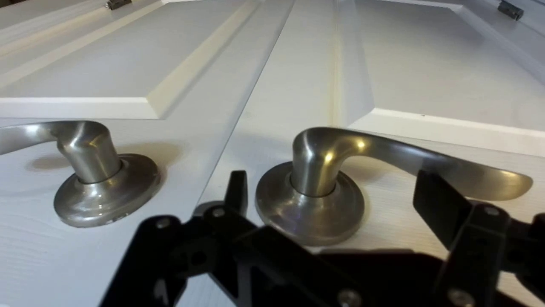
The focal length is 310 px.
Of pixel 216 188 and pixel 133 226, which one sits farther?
pixel 216 188

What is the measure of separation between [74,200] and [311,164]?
0.151 meters

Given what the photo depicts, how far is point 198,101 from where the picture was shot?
0.322 metres

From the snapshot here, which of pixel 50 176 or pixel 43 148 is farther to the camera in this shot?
pixel 43 148

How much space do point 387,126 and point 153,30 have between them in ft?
1.605

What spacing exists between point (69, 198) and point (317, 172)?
0.157 m

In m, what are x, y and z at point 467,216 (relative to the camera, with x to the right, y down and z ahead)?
(0.076, 0.024, 0.122)

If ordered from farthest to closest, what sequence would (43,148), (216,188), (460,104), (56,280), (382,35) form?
(382,35) → (460,104) → (43,148) → (216,188) → (56,280)

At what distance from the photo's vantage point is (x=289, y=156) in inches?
9.40

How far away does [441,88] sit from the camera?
341mm

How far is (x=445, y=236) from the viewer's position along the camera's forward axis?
0.134 metres

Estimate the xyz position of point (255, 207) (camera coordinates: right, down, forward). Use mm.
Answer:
(-12, 33, 191)

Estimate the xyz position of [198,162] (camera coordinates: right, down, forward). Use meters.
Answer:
(-0.057, 0.006, 0.234)

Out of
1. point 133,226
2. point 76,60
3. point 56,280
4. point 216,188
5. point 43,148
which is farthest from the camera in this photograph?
point 76,60

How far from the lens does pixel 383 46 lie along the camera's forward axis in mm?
467

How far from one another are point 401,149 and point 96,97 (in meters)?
0.329

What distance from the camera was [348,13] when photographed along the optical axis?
64.6 centimetres

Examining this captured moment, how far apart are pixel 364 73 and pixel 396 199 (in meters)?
0.225

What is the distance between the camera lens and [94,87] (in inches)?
14.71

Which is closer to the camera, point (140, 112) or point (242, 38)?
point (140, 112)

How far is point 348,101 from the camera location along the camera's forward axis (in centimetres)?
31.9

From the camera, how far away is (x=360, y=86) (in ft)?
1.139

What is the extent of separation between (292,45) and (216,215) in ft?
1.280
